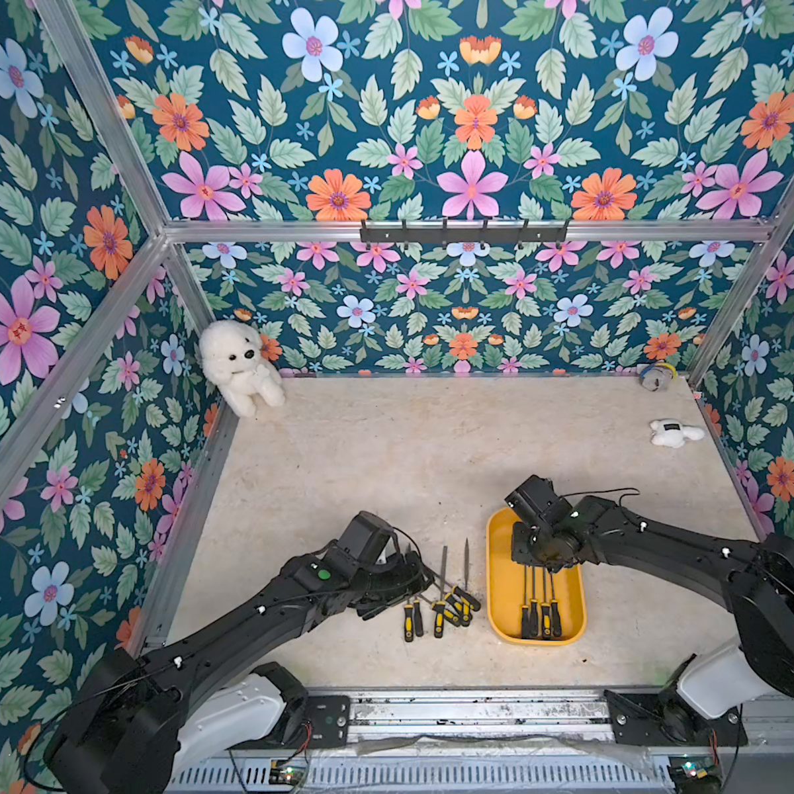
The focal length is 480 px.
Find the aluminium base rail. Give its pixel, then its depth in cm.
(572, 742), 73.5 cm
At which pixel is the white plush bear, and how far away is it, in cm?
(243, 378), 108.8 cm
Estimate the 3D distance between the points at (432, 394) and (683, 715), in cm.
80.0
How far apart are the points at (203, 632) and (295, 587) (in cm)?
11.3
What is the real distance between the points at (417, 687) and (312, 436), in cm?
57.5
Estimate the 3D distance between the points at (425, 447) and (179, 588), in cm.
55.3
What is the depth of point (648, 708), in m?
0.734
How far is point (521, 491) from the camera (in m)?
0.709
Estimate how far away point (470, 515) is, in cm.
99.1
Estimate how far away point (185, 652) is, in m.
0.463
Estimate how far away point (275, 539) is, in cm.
96.5
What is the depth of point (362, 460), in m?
1.075
